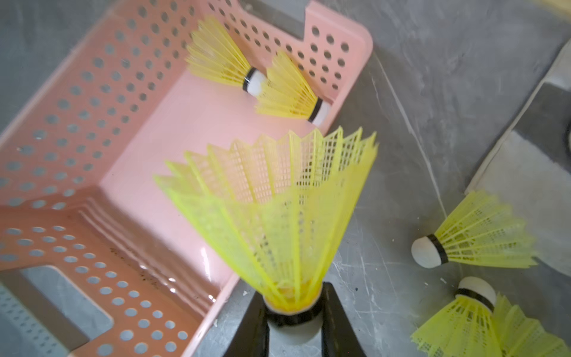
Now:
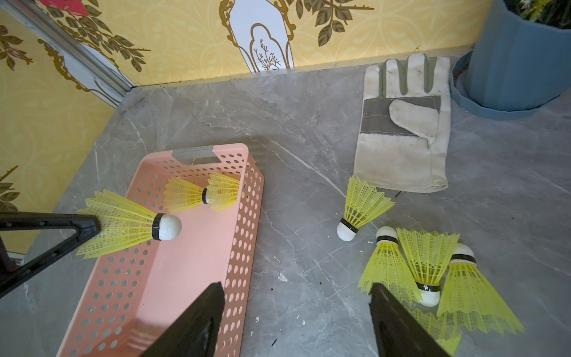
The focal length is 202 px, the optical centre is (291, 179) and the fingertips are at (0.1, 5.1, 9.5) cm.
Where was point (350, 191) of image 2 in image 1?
[467, 205]
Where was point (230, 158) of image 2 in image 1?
[323, 44]
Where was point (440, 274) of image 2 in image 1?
out of view
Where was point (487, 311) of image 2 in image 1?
out of view
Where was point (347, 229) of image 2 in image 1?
[433, 253]
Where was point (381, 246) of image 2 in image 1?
[468, 305]
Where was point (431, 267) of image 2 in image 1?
out of view
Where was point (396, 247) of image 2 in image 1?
[489, 319]
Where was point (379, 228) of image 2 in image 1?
[470, 276]
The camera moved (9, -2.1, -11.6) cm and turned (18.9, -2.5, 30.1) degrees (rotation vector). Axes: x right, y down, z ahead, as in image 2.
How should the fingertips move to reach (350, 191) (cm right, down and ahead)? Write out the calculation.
In image 1: (467, 205)
Lens distortion: small
With the camera's turn undone = (467, 205) rotated by (-18.9, 2.5, -30.1) degrees = (493, 172)
Shift in x = 493 − 350 = 143 px
Pixels from centre = 493 − 291 = 202 px
Depth = (focal length × move right − pixels from centre × move ahead) ÷ shift = (202 × 9 − 202 × (-11.6)) ÷ 143 = (1818 − (-2343.2)) ÷ 143 = 4161.2 ÷ 143 = 29.1 cm
Right of the camera = (x − centre x) × depth ÷ focal length = (350 − 291) × 29.1 ÷ 202 = 8.5 cm
Down from the camera = (y − centre y) × depth ÷ focal length = (191 − 179) × 29.1 ÷ 202 = 1.7 cm
Offset = (right, down, depth) − fingertips = (8.5, 1.7, 29.1) − (0.1, 5.1, 9.5) = (8.4, -3.4, 19.6) cm
Between the fingers? no
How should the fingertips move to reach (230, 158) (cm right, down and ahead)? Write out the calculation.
In image 1: (323, 44)
Lens distortion: small
With the camera's turn undone = (323, 44) rotated by (-18.9, 2.5, -30.1) degrees = (280, 123)
Shift in x = 280 − 230 = 50 px
Pixels from centre = 280 − 291 = -11 px
Depth = (focal length × move right − pixels from centre × move ahead) ÷ shift = (202 × 9 − (-11) × (-11.6)) ÷ 50 = (1818 − 127.6) ÷ 50 = 1690.4 ÷ 50 = 33.8 cm
Right of the camera ≈ -10.2 cm
Down from the camera ≈ -3.3 cm
Offset = (right, down, depth) − fingertips = (-10.2, -3.3, 33.8) − (0.1, 5.1, 9.5) = (-10.3, -8.4, 24.3) cm
Between the fingers? no
